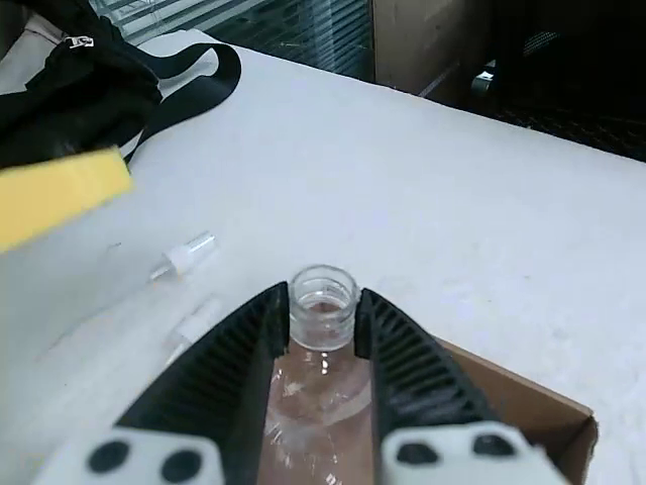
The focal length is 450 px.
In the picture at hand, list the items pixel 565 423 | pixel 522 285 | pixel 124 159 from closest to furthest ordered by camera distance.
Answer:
pixel 565 423 → pixel 522 285 → pixel 124 159

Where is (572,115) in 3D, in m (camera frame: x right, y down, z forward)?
(0.330, -0.174, 0.626)

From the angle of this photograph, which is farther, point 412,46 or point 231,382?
point 412,46

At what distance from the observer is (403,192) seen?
1.398 feet

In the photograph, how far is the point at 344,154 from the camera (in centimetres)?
47.3

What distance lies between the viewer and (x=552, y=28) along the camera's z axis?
0.58m

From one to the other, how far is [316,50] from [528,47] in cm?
58.4

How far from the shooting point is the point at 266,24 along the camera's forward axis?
948mm

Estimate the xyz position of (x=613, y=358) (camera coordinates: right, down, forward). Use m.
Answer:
(0.186, 0.076, 0.302)

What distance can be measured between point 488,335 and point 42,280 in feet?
1.15

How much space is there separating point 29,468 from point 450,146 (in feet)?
1.43

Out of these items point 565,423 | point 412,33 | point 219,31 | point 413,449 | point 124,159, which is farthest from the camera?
point 412,33

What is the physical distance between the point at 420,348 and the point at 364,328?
0.074ft

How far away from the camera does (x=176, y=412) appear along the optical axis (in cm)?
8.4

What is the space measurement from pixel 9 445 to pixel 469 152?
44.4 centimetres

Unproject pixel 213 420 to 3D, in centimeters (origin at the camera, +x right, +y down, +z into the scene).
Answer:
(-2.2, 3.3, 8.4)

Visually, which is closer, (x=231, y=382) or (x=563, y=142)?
(x=231, y=382)

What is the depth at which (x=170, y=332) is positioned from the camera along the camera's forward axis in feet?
1.09

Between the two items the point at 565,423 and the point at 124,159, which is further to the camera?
the point at 124,159

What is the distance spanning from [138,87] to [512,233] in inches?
16.61

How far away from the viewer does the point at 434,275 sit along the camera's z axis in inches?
14.01

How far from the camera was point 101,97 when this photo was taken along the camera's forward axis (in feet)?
1.58

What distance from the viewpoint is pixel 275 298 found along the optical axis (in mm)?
127
